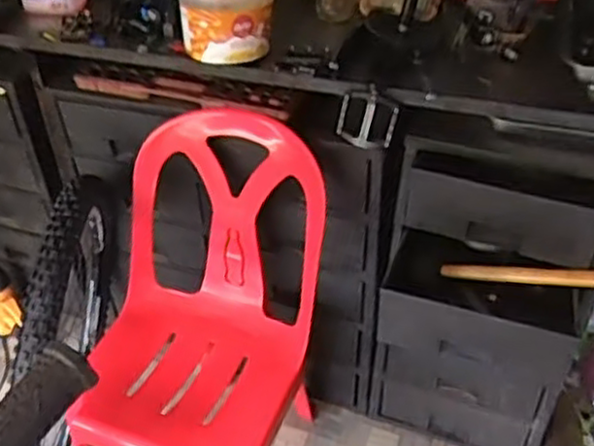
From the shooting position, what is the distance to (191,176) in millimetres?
1507

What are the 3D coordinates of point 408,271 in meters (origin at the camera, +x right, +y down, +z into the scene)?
(0.199, 0.088, 1.343)

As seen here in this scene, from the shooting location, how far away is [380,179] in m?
1.264

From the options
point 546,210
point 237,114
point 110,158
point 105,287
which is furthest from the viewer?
point 105,287

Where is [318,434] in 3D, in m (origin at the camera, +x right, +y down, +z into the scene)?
(0.047, 0.475, 1.650)

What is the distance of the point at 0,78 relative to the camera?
1.488 metres

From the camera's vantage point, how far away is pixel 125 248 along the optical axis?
1674 mm

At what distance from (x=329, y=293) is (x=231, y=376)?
0.264 meters

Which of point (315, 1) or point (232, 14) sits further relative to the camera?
point (315, 1)

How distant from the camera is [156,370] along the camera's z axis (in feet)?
4.395

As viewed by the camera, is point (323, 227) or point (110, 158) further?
point (110, 158)

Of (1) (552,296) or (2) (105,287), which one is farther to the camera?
(2) (105,287)

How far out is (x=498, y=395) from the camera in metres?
1.521

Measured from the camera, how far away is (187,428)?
48.01 inches

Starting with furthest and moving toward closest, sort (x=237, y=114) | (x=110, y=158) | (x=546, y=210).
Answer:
(x=110, y=158) > (x=237, y=114) > (x=546, y=210)

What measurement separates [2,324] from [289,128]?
1.029 metres

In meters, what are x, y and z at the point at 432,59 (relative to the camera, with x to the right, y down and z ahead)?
(0.228, -0.277, 1.256)

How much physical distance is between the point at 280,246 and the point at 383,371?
36.1cm

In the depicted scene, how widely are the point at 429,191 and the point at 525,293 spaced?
0.781 ft

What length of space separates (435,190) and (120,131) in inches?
25.52

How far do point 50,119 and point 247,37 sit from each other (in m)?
0.540

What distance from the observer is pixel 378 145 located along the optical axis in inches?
47.69

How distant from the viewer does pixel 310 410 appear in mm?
1664
